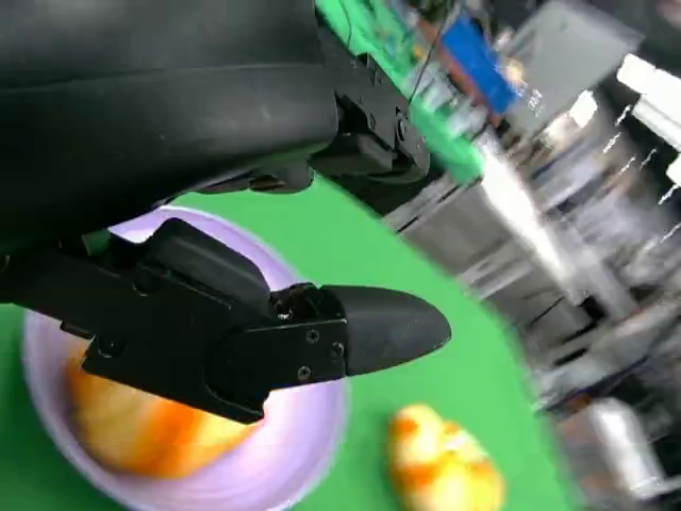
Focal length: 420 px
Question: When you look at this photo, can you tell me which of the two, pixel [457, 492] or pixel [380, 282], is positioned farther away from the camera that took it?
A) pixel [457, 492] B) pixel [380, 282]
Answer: B) pixel [380, 282]

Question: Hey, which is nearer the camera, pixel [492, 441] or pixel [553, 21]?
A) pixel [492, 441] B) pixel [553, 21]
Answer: A) pixel [492, 441]

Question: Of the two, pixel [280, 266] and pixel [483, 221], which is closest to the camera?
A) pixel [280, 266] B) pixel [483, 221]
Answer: A) pixel [280, 266]

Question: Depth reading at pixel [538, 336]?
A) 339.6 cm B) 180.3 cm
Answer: A) 339.6 cm

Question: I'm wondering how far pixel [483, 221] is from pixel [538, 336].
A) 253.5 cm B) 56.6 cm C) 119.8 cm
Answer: A) 253.5 cm

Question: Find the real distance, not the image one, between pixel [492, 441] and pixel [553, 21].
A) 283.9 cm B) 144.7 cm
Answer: B) 144.7 cm

